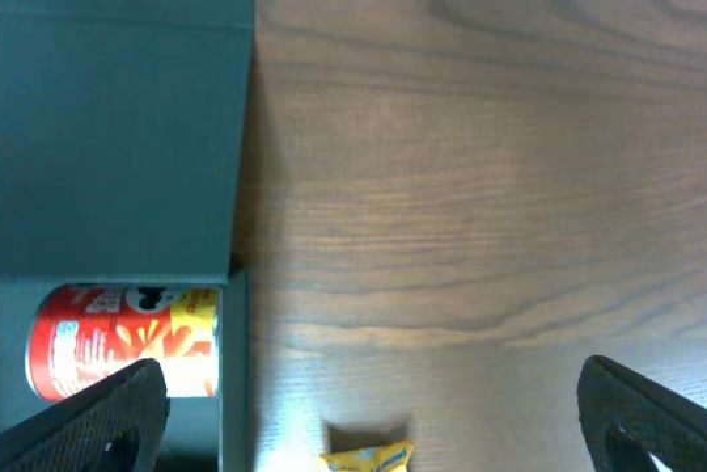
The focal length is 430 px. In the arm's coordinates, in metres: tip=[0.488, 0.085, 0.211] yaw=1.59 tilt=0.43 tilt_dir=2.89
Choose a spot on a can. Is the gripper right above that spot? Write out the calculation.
Can: at (105, 327)
Where the gripper would land: (330, 276)
Offset right in the image ~ -0.126 m
Offset up in the image ~ -0.020 m
Image right, in the arm's axes = (cos(yaw), sin(yaw)) = (cos(1.59), sin(1.59)) = (-0.019, 1.000)
Image up, in the arm's axes = (-sin(yaw), cos(yaw)) = (-1.000, -0.019)
Move = offset right * image right + offset up * image up = -0.126 * (-0.019, 1.000) + (-0.020) * (-1.000, -0.019) = (0.022, -0.126) m
Target = tip + move = (0.488, 0.085) + (0.022, -0.126) = (0.510, -0.041) m
Distance to move = sqrt(0.022**2 + (-0.126)**2) = 0.128 m
Lined up (within 0.02 m)? 0.128 >= 0.02, so no
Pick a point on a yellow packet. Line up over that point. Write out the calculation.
Yellow packet: at (399, 450)
Where the gripper would land: (330, 276)
Offset right in the image ~ 0.051 m
Offset up in the image ~ -0.126 m
Image right, in the arm's axes = (cos(yaw), sin(yaw)) = (cos(1.59), sin(1.59)) = (-0.019, 1.000)
Image up, in the arm's axes = (-sin(yaw), cos(yaw)) = (-1.000, -0.019)
Move = offset right * image right + offset up * image up = 0.051 * (-0.019, 1.000) + (-0.126) * (-1.000, -0.019) = (0.125, 0.053) m
Target = tip + move = (0.488, 0.085) + (0.125, 0.053) = (0.613, 0.138) m
Distance to move = sqrt(0.125**2 + 0.053**2) = 0.136 m
Lined up to begin with (within 0.02 m)? 0.136 >= 0.02, so no
